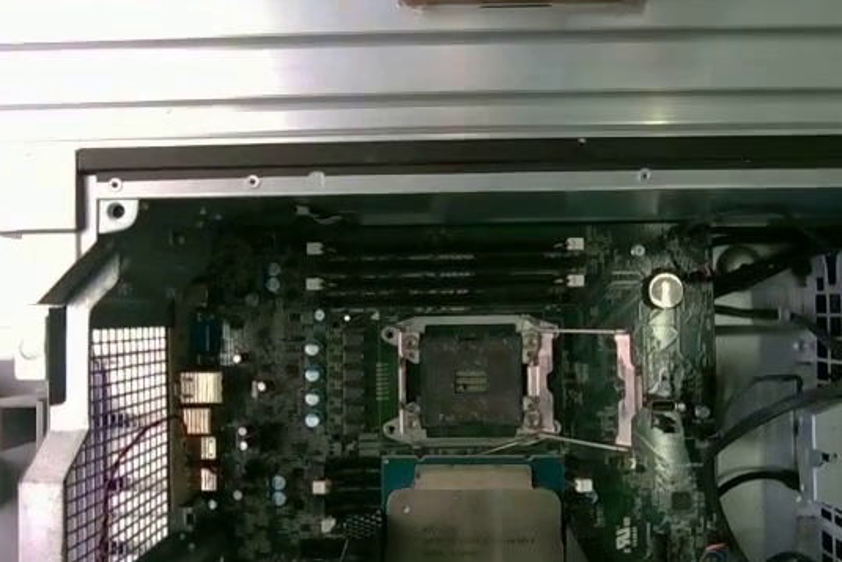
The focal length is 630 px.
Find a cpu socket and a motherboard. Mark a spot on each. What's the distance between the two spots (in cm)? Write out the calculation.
Cpu socket: at (472, 373), depth ~ 36.3 cm
Motherboard: at (364, 347), depth ~ 36.6 cm
Offset in the image plane ~ 6.5 cm
Depth offset = 36.6 - 36.3 = 0.3 cm
Distance = sqrt(offset in the image plane**2 + depth offset**2) = sqrt(6.5**2 + 0.3**2) = 6.5 cm
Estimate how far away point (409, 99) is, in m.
0.392
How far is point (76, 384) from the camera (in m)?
0.235
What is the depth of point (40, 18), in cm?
39.7
